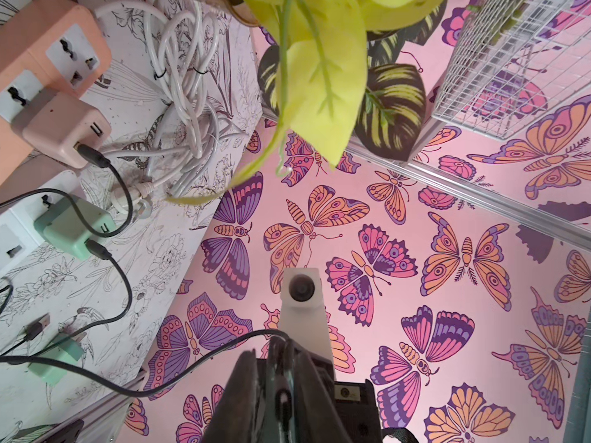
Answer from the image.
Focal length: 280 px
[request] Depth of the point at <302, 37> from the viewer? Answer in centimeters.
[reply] Depth: 9.3 cm.
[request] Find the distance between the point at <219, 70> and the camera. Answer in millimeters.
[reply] I'd estimate 468 mm.
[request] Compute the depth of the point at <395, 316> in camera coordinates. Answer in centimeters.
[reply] 70.9 cm or so.
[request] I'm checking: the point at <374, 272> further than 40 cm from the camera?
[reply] yes
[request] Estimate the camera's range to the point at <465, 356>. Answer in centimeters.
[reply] I'd estimate 69.4 cm.
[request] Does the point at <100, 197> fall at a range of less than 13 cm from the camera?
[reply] no
